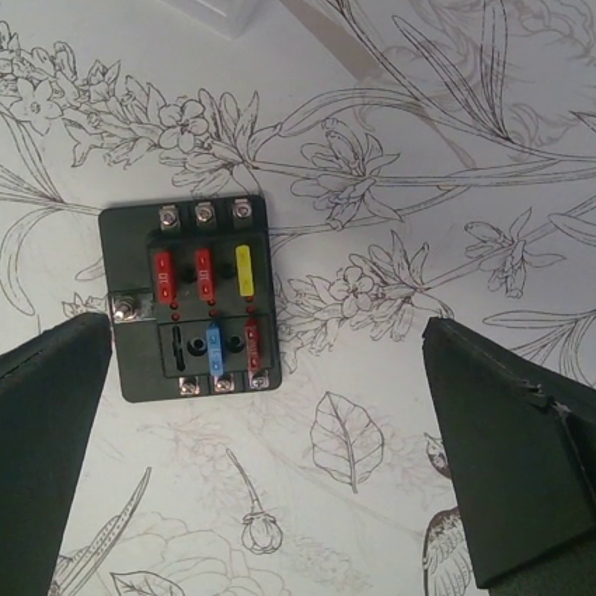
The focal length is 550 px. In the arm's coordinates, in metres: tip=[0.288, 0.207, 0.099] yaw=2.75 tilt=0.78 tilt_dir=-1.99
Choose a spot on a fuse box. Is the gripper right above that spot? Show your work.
Fuse box: at (188, 262)
Spot straight below the gripper: (257, 290)
Offset right in the image ≈ -0.027 m
Offset up in the image ≈ 0.010 m
Image right, in the arm's axes = (cos(yaw), sin(yaw)) = (cos(2.75), sin(2.75)) = (-0.924, 0.382)
Image up, in the arm's axes = (-sin(yaw), cos(yaw)) = (-0.382, -0.924)
Move = offset right * image right + offset up * image up = -0.027 * (-0.924, 0.382) + 0.010 * (-0.382, -0.924) = (0.021, -0.020) m
Goal = tip + move = (0.288, 0.207) + (0.021, -0.020) = (0.309, 0.187) m
Length of the move = sqrt(0.021^2 + (-0.020)^2) = 0.029 m
Lined up (within 0.02 m)? 0.029 >= 0.02, so no
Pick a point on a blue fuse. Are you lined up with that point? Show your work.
Blue fuse: at (216, 351)
Spot straight below the gripper: (257, 290)
Offset right in the image ≈ -0.016 m
Offset up in the image ≈ -0.023 m
Image right, in the arm's axes = (cos(yaw), sin(yaw)) = (cos(2.75), sin(2.75)) = (-0.924, 0.382)
Image up, in the arm's axes = (-sin(yaw), cos(yaw)) = (-0.382, -0.924)
Move = offset right * image right + offset up * image up = -0.016 * (-0.924, 0.382) + (-0.023) * (-0.382, -0.924) = (0.024, 0.015) m
Goal = tip + move = (0.288, 0.207) + (0.024, 0.015) = (0.312, 0.222) m
Length of the move = sqrt(0.024^2 + 0.015^2) = 0.028 m
Lined up (within 0.02 m)? 0.028 >= 0.02, so no
